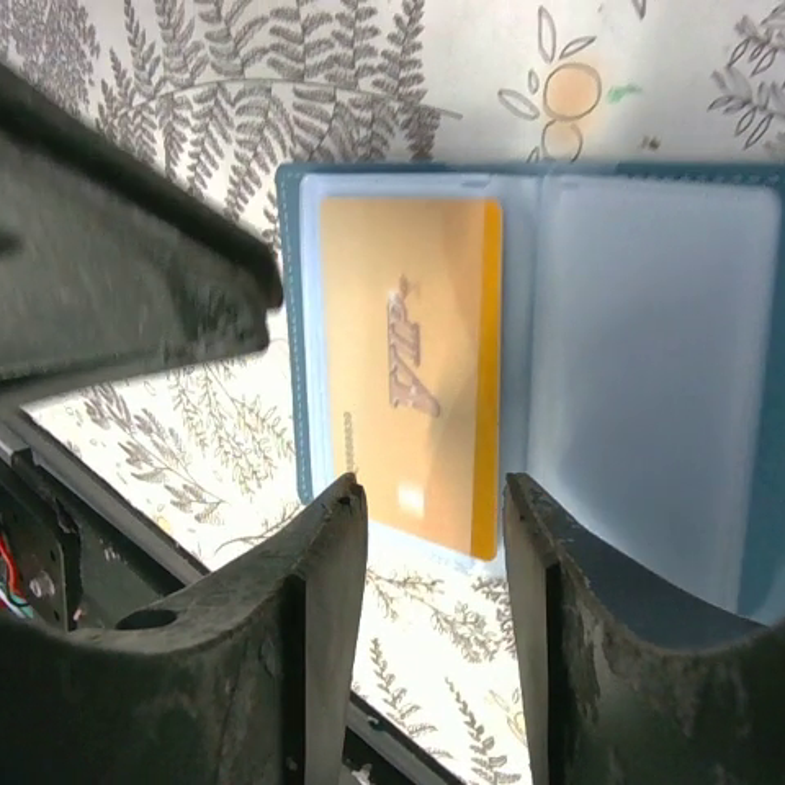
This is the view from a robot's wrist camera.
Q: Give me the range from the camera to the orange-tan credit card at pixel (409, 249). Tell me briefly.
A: It's about 6 inches away.
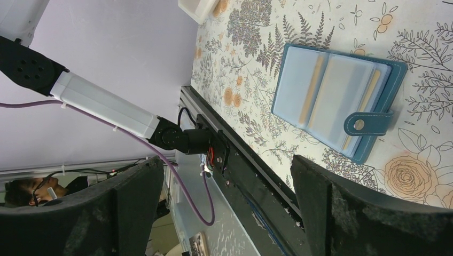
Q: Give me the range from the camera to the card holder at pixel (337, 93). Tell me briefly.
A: It's about 10 inches away.
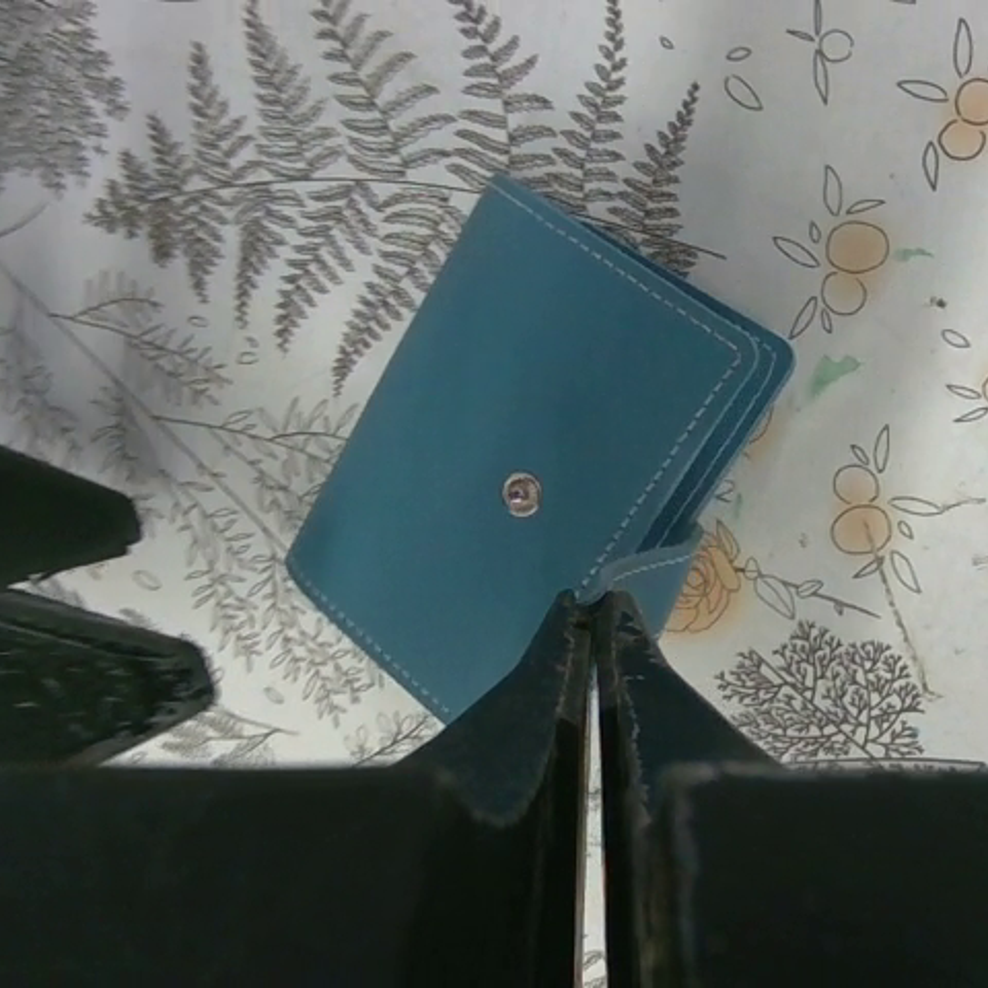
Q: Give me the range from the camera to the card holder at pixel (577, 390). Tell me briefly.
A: It's about 7 inches away.
